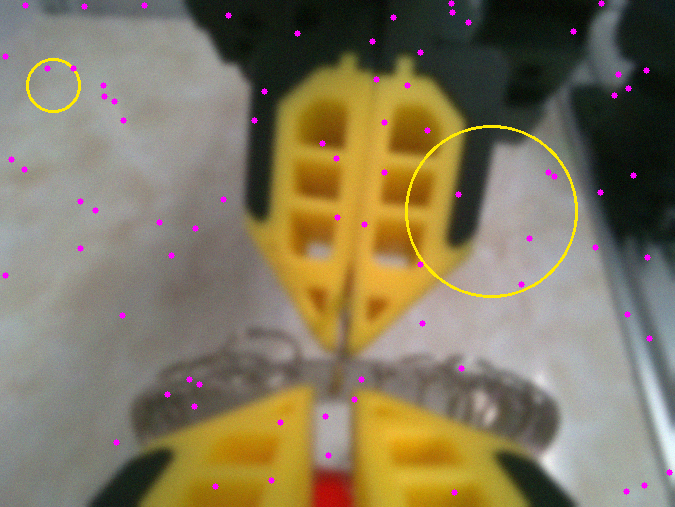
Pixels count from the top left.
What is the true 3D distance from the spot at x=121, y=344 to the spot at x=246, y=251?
Approximately 10.3 centimetres.

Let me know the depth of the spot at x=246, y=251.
The depth is 30.9 centimetres.

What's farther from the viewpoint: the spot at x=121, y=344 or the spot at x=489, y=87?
The spot at x=121, y=344.

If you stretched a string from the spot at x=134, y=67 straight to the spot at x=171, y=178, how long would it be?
They're about 23.1 centimetres apart.

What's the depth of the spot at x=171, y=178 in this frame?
Looks like 36.4 centimetres.

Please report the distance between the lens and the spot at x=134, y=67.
About 49.8 centimetres from the camera.

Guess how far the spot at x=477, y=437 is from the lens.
Somewhere near 6.9 centimetres.

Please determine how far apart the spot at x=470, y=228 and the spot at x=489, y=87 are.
Somewhere around 2.9 centimetres.

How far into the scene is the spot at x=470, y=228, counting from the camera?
It's roughly 8.8 centimetres from the lens.

